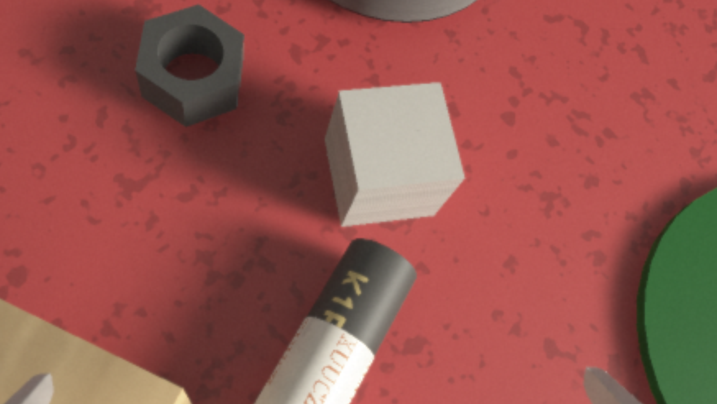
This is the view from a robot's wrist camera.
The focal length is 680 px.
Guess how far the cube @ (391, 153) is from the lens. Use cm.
I'd estimate 15.9 cm.
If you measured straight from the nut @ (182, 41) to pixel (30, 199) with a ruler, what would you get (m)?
Roughly 0.057 m in a straight line.
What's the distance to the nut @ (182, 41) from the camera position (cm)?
Approximately 18.2 cm.
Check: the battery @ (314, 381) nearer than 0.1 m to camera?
No
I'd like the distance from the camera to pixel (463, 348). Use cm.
Roughly 17.2 cm from the viewpoint.
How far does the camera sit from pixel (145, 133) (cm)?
17.7 cm from the camera.
